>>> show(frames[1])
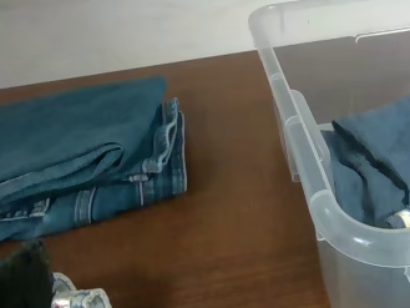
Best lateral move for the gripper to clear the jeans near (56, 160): right.
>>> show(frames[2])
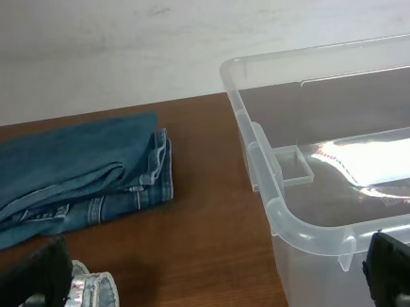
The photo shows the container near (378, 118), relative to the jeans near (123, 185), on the right.
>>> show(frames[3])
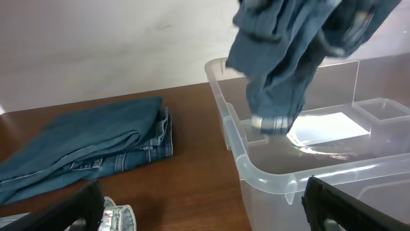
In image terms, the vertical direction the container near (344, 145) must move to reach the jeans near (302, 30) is up.
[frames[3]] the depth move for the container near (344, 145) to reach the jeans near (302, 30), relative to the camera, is closer
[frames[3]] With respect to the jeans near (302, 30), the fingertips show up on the left side of the frame.
